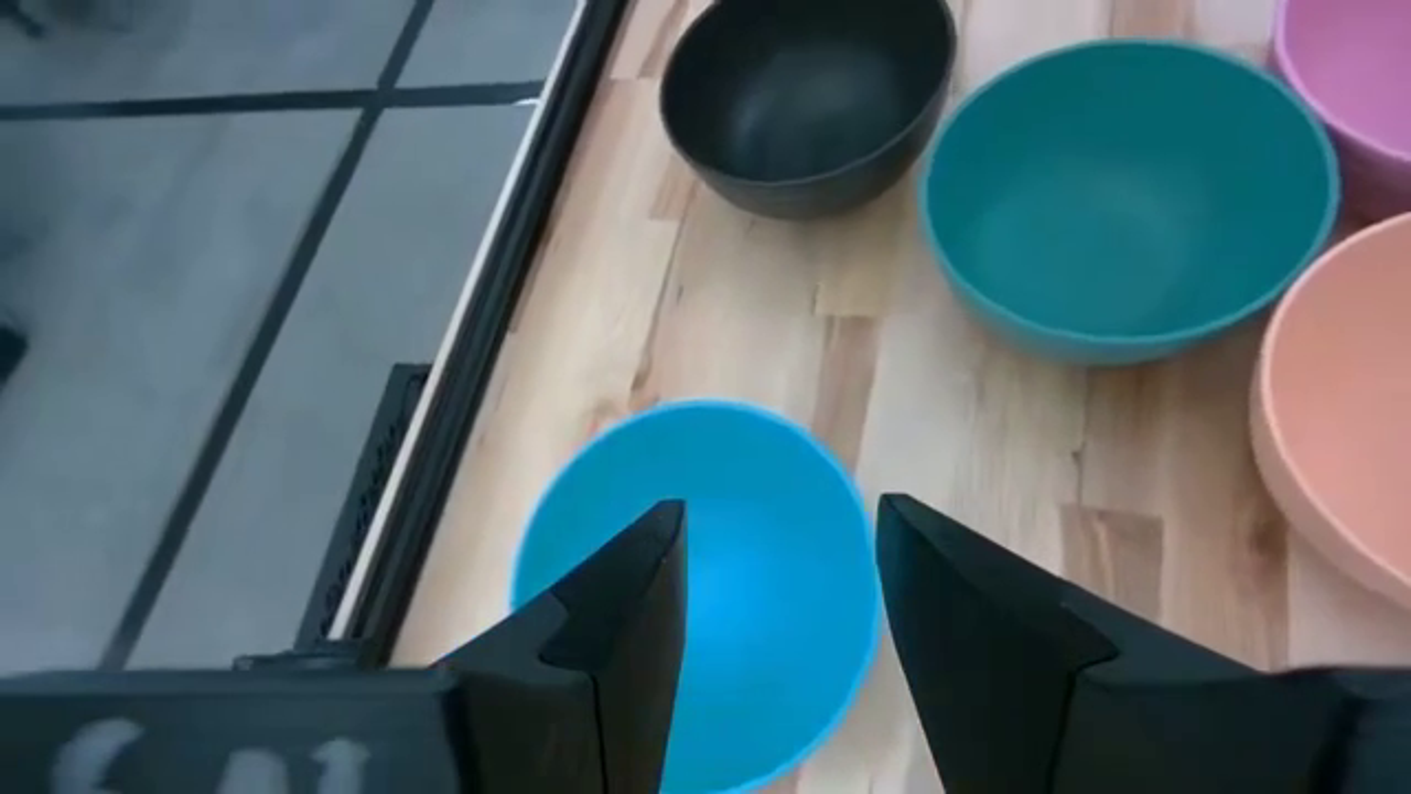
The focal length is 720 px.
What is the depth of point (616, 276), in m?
0.436
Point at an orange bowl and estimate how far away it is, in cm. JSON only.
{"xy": [1330, 406], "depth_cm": 29.5}
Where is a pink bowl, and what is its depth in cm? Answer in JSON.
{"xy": [1339, 36], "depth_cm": 33.2}
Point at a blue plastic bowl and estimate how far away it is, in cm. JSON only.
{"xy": [781, 574], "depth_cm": 32.5}
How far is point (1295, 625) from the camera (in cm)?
27.3
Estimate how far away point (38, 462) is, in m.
1.851
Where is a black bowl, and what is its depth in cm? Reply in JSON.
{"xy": [805, 80], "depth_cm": 41.4}
